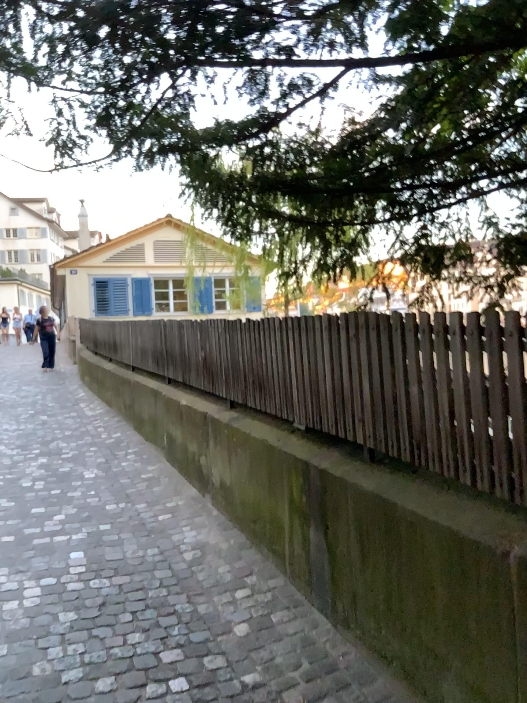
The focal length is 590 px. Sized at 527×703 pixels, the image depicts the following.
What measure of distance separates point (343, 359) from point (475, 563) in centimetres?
111

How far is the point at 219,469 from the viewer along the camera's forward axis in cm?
411

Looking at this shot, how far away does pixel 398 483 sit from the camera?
2.24 m

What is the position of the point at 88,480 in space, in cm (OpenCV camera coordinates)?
(-148, 116, 499)

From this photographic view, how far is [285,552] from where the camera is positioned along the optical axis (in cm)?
312

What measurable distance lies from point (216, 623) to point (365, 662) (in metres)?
0.74

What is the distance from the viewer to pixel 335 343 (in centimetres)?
272

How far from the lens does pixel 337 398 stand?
273cm

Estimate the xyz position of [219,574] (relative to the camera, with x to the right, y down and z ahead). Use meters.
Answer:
(-0.24, 1.27, 3.24)

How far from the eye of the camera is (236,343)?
12.9 feet

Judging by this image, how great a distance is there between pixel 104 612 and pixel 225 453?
4.53 ft

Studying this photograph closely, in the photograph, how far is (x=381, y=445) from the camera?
2.41 m

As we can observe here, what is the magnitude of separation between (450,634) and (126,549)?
7.47 ft

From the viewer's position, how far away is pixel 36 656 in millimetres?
2467

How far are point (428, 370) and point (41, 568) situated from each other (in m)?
2.50

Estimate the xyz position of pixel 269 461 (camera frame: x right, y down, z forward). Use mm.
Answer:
(37, 658, 3295)

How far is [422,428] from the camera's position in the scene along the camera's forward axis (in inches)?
84.6

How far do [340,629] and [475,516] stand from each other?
1.04 m
